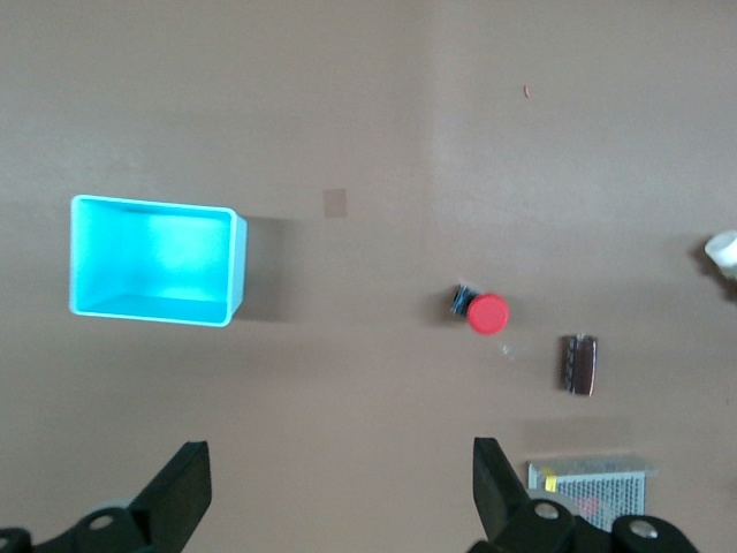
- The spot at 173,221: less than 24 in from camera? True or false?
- true
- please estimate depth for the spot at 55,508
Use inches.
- around 19.5 in
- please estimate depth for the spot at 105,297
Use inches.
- around 17.4 in
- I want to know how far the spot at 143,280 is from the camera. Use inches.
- around 18.5 in
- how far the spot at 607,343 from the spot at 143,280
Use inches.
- around 20.1 in
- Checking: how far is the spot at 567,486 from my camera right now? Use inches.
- around 18.7 in
